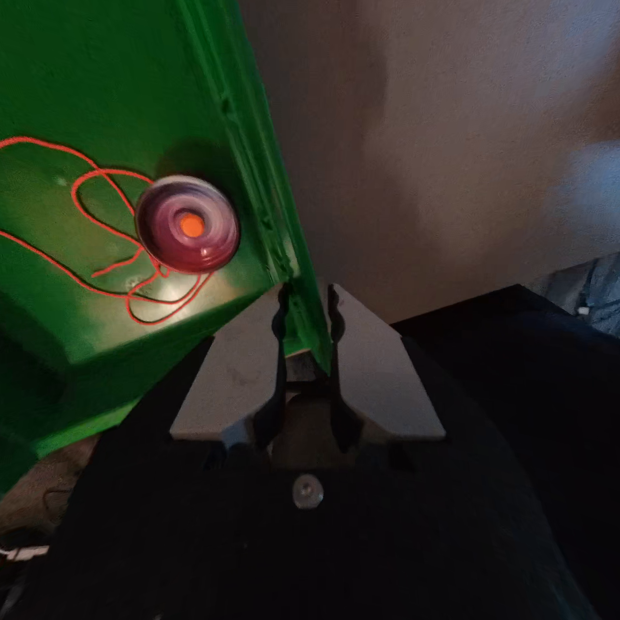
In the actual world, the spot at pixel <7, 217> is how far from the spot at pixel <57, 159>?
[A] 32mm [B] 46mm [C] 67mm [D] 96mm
[B] 46mm
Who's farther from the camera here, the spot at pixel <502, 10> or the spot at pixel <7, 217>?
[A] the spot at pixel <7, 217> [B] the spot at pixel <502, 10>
[B] the spot at pixel <502, 10>
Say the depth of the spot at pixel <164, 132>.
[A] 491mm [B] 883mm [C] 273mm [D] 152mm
[D] 152mm
